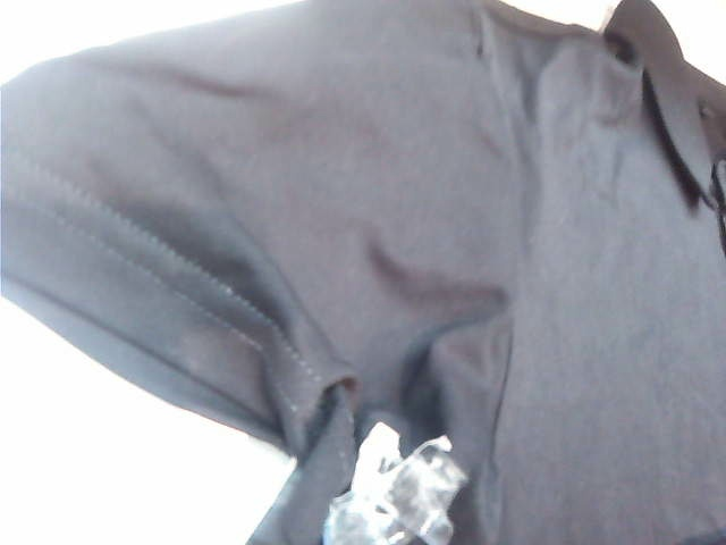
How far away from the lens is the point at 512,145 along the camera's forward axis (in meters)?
0.203

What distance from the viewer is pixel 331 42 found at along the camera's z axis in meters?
0.160

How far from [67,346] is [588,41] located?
26.9 centimetres

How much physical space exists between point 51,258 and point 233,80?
0.211ft

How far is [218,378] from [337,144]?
0.075 m

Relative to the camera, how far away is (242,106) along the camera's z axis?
136 mm

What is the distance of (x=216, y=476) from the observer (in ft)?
0.360

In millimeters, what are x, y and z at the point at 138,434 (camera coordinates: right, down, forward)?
(-47, 32, 104)

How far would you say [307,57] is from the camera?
0.153 meters

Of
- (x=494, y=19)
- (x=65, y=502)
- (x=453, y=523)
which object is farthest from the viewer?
(x=494, y=19)

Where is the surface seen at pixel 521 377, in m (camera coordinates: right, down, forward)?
(0.049, 0.034, 0.171)

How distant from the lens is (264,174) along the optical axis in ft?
0.441

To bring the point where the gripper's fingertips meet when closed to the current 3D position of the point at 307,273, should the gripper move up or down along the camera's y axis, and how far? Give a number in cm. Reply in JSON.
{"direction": "up", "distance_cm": 3.8}

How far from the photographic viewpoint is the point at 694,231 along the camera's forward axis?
0.924ft

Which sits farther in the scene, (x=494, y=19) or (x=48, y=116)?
(x=494, y=19)

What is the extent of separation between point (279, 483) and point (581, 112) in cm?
21.0

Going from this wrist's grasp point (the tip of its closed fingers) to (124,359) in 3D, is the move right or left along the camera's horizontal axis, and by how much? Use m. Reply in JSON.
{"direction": "left", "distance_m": 0.041}

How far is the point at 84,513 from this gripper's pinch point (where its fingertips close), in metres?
0.044

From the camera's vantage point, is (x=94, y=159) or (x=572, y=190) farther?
(x=572, y=190)

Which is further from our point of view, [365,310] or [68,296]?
[365,310]

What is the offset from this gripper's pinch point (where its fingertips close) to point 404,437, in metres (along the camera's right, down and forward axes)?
(0.018, 0.006, 0.044)

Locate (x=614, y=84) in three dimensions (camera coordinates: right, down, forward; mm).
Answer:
(125, -98, 269)

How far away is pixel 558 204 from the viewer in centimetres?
21.1

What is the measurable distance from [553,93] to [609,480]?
16.1 centimetres

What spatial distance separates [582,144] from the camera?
23.5 cm

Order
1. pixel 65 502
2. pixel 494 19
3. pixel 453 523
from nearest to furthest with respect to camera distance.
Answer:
pixel 65 502 → pixel 453 523 → pixel 494 19

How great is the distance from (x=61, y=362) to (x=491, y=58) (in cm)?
18.6
